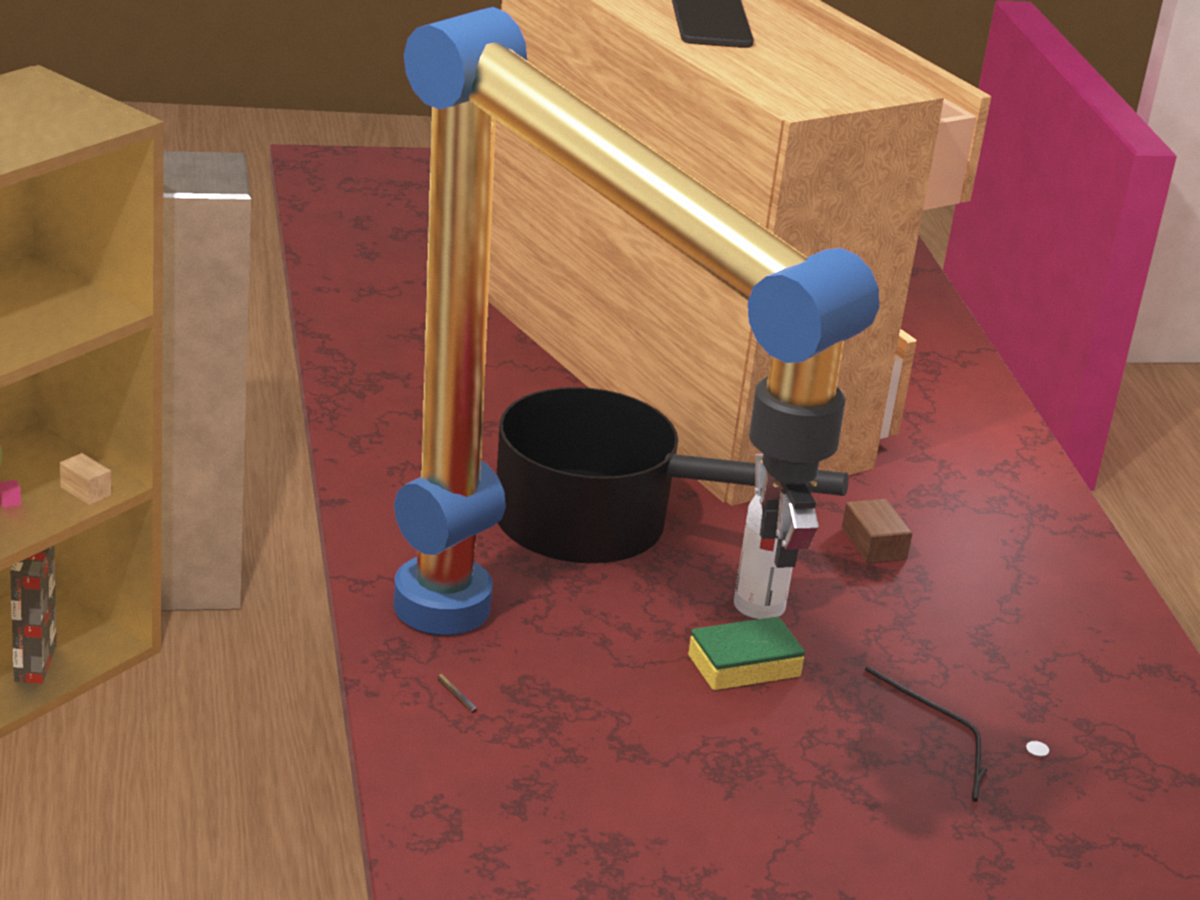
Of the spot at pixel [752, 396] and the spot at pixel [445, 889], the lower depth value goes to the spot at pixel [445, 889].
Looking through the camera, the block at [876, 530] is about 2.19 m away.
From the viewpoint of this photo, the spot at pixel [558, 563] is 2.14 m away.
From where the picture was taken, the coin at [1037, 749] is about 1.96 m away.
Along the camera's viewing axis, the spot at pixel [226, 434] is 3.09 m out.
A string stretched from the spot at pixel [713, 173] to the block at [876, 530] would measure 0.37 m.
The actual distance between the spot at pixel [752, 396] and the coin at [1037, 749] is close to 0.45 m.
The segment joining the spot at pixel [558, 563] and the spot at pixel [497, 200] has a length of 0.54 m.
